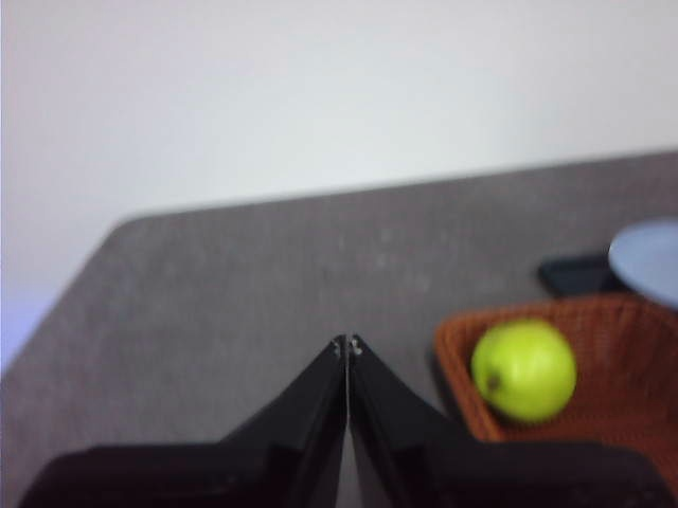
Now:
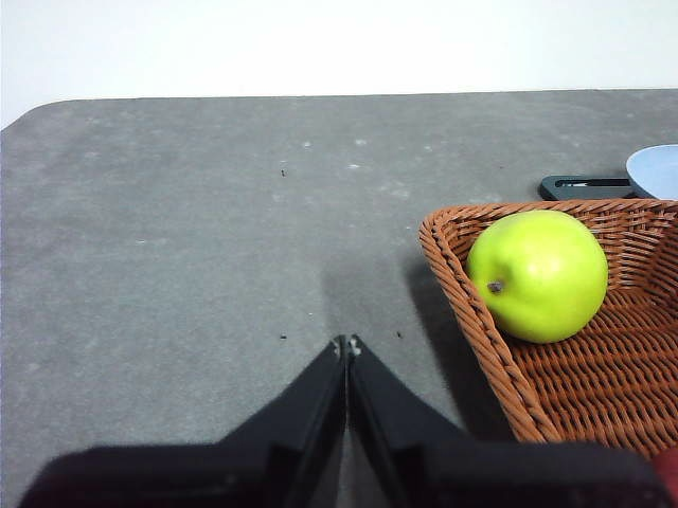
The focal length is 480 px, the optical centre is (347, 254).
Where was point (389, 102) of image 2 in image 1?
[408, 191]
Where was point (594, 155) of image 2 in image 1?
[588, 233]
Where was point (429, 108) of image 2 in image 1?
[443, 195]
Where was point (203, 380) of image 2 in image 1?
hidden
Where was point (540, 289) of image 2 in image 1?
[522, 387]
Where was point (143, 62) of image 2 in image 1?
[202, 179]
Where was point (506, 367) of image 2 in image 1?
hidden
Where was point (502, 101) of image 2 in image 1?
[507, 181]
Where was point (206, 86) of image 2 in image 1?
[253, 192]
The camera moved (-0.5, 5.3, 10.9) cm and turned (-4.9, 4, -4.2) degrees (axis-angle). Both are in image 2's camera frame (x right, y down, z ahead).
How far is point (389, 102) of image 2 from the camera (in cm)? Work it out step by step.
Same point in image 1: (408, 191)
Lens distortion: small
Corrected for the turn = (408, 191) rotated by (4.9, -4, 4.2) degrees = (381, 153)
Parallax in y = 153 - 102 = 51 px
Pixels from centre = 153 - 254 = -101 px
Depth = (focal length * move down - pixels from centre * move ahead) / parallax = (480 * 5.3 - (-101) * 10.9) / 51 = (2544 - (-1100.9)) / 51 = 3644.9 / 51 = 71.5 cm
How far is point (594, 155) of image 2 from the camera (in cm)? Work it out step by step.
Same point in image 1: (588, 233)
Lens distortion: small
Corrected for the turn = (588, 233) rotated by (4.9, -4, 4.2) degrees = (551, 209)
Parallax in y = 209 - 155 = 54 px
Pixels from centre = 209 - 254 = -45 px
Depth = (focal length * move down - pixels from centre * move ahead) / parallax = (480 * 5.3 - (-45) * 10.9) / 54 = (2544 - (-490.5)) / 54 = 3034.5 / 54 = 56.2 cm
